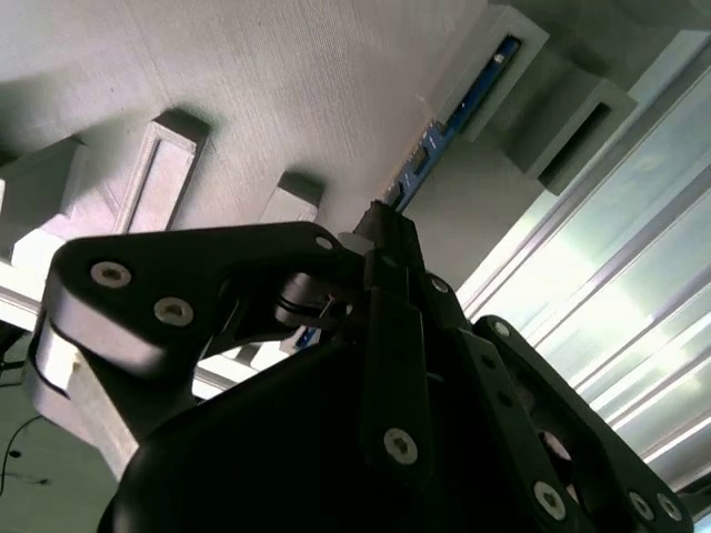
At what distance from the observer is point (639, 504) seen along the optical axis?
0.082 m

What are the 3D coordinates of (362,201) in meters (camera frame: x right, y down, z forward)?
(0.003, -0.024, 0.172)

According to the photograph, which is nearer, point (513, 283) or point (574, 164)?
point (574, 164)

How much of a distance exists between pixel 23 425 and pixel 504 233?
5.468 ft

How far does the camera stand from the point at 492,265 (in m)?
0.194

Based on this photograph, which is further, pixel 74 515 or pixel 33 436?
pixel 74 515

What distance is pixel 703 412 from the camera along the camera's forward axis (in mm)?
242

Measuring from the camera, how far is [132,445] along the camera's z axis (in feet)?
0.213

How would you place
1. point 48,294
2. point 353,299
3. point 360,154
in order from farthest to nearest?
point 360,154 > point 353,299 > point 48,294

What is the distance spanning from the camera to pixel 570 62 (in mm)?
144

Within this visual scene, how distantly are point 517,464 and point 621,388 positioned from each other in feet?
0.666

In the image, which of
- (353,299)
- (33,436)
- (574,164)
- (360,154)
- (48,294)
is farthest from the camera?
(33,436)

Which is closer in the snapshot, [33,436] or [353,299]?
[353,299]

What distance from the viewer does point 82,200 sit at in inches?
6.86

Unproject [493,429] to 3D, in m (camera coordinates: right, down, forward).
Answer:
(0.025, 0.029, 0.077)

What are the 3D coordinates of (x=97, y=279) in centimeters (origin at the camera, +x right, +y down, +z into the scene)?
(-4.4, 0.3, 7.4)

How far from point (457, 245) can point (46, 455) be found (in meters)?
1.755

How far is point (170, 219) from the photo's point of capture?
0.171m

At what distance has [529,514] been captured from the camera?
0.205ft

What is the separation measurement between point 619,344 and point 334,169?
167 mm

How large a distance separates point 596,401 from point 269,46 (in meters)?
0.237

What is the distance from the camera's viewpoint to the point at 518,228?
183mm

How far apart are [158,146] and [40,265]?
0.324ft
